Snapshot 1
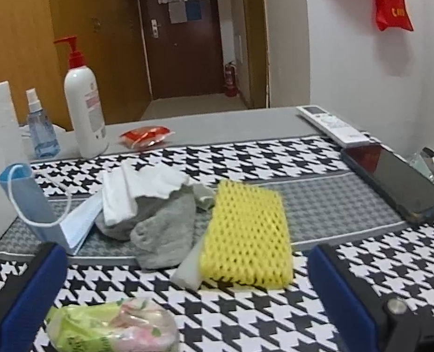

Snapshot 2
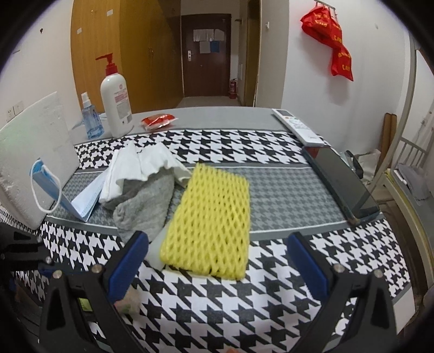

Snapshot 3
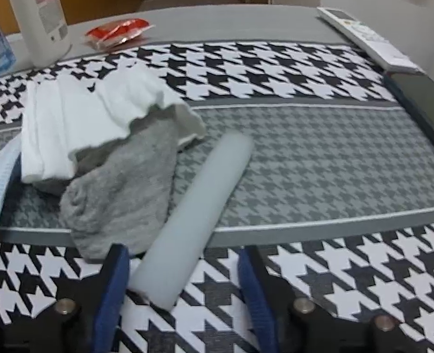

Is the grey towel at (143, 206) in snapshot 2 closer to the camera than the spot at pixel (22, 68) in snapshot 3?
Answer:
yes
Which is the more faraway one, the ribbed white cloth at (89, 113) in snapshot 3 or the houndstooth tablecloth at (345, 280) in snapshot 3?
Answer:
ribbed white cloth
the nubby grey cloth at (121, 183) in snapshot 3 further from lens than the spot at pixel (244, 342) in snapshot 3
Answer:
yes
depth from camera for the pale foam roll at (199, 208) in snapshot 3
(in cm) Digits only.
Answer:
13.6
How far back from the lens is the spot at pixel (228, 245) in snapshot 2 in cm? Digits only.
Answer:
13.2
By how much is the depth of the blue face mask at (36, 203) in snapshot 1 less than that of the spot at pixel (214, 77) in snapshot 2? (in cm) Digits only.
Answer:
289.2
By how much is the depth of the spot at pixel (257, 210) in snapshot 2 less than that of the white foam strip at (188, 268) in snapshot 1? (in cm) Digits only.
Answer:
3.6
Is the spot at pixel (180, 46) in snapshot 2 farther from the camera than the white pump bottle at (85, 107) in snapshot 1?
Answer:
yes
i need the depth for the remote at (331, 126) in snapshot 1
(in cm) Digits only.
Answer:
43.0
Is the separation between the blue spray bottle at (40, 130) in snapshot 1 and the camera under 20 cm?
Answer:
no
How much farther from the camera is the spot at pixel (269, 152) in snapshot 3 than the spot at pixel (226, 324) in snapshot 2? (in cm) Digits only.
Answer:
8.4
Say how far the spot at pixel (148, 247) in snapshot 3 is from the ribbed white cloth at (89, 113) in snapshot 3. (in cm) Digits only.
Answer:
8.3
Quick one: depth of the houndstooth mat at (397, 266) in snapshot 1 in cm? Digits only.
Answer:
19.8
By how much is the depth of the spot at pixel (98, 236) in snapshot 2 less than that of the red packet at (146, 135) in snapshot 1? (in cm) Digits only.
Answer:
29.0
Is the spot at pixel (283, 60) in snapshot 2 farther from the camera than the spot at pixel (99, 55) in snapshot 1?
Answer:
no
